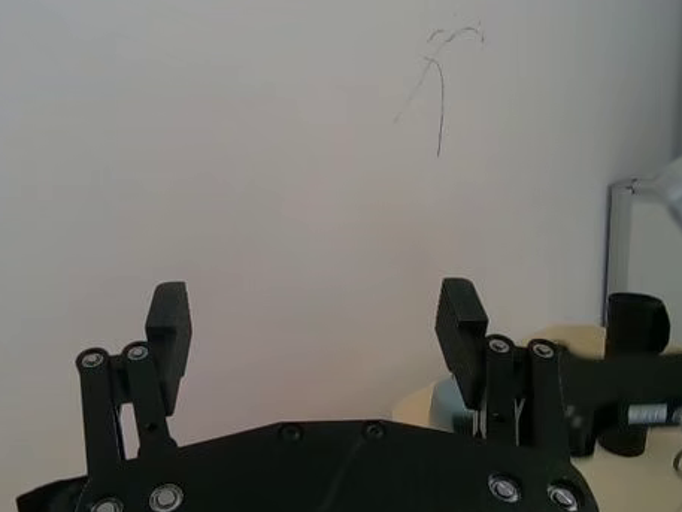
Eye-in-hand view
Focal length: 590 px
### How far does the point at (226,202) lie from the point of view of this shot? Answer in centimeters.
49.4 centimeters

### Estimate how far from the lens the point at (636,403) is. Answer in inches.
15.7 inches

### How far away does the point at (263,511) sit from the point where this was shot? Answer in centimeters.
10.7 centimeters

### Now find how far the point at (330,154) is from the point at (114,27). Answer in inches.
9.1 inches

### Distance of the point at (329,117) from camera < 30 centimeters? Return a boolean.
false

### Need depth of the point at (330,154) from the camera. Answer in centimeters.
57.1 centimeters

